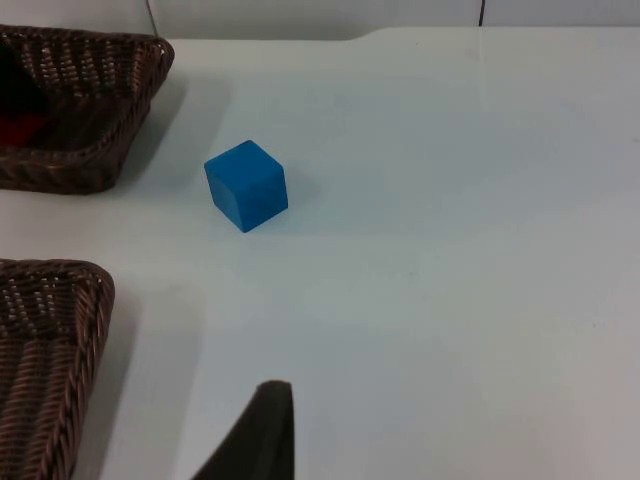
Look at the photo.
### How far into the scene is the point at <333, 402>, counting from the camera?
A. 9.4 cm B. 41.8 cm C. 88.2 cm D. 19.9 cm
B. 41.8 cm

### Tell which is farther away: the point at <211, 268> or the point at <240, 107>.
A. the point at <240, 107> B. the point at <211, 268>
A. the point at <240, 107>

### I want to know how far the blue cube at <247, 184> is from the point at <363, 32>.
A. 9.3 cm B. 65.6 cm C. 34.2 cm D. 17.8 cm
C. 34.2 cm

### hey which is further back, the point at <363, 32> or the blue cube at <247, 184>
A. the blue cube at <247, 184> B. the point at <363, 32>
B. the point at <363, 32>

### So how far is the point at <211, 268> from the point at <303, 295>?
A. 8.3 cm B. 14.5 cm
A. 8.3 cm

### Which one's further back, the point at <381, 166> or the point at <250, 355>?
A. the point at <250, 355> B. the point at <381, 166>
B. the point at <381, 166>

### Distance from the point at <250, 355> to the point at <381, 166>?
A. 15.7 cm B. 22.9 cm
B. 22.9 cm

